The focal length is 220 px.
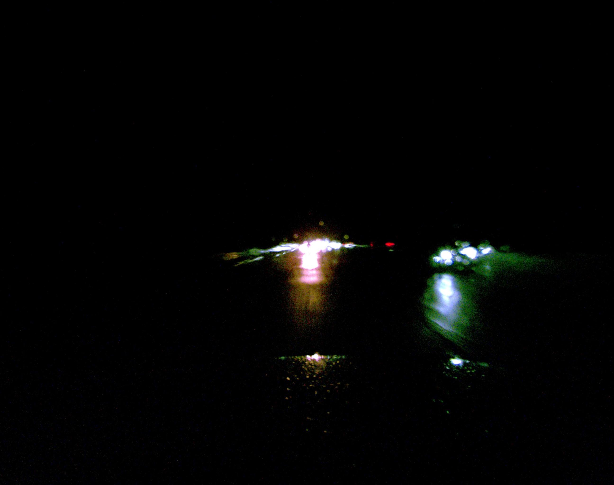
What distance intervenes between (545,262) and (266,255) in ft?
81.6

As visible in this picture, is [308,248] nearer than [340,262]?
No

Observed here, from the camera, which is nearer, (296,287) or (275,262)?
(296,287)

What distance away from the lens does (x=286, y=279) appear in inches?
396

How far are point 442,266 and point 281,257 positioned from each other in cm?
1660

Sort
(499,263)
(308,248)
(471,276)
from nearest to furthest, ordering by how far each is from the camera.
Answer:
(471,276)
(499,263)
(308,248)

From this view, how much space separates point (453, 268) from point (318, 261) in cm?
1013

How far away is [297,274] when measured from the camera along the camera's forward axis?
37.4ft

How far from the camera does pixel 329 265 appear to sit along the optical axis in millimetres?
16141

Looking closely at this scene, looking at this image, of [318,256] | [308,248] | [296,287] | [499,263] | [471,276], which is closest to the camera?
[296,287]

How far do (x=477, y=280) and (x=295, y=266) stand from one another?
10.1 metres

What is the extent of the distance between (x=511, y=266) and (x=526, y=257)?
152 inches

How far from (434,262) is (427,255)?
52 cm

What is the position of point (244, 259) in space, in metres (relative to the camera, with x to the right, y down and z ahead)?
(-6.19, 1.46, 21.09)

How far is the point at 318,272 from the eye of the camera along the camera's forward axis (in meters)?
12.4

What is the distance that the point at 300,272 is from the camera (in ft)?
40.2

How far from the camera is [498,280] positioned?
28.0 feet

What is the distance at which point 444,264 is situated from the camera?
12.7 meters

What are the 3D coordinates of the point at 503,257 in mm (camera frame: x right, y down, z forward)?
(14554, 956, 16092)

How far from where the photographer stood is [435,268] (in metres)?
12.6

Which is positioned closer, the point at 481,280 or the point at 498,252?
the point at 481,280

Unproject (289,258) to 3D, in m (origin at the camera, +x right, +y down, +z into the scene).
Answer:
(-2.03, 1.50, 22.94)

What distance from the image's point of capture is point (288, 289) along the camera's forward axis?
26.0 feet
